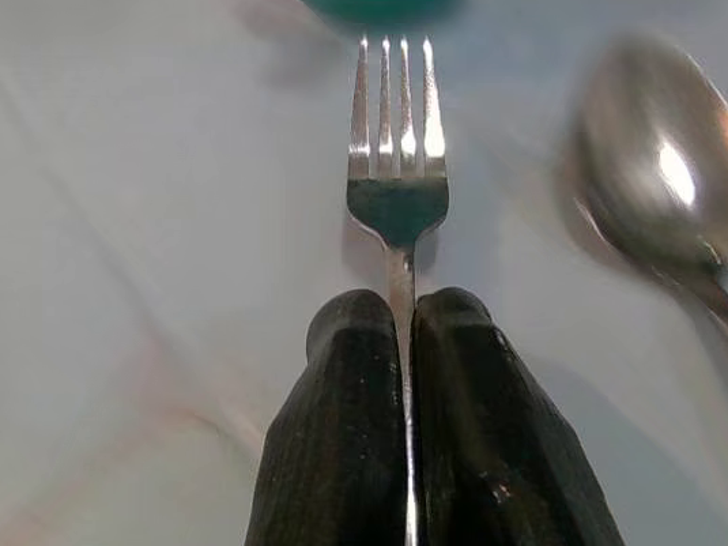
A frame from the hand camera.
The segment joining the surface at (359, 386) and the surface at (279, 297) has a length of 6 cm.
The segment joining the surface at (595, 258) and the surface at (245, 228) has a length of 8 cm.
The depth of the surface at (393, 466) is 6 cm.
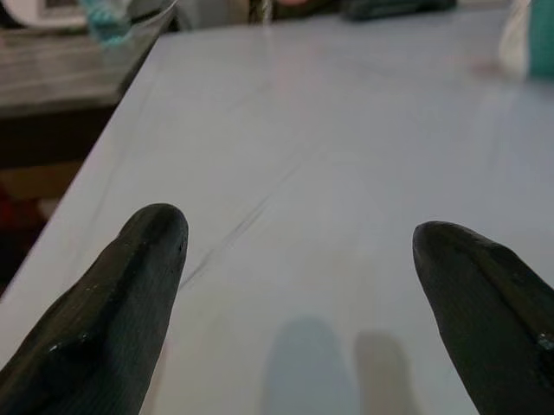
The segment joining the surface at (379, 162) and the surface at (273, 166) has a length of 7 cm.
The segment joining the surface at (393, 162) and the surface at (480, 241) has a length of 15 cm.
The depth of the surface at (273, 166) is 23 cm.
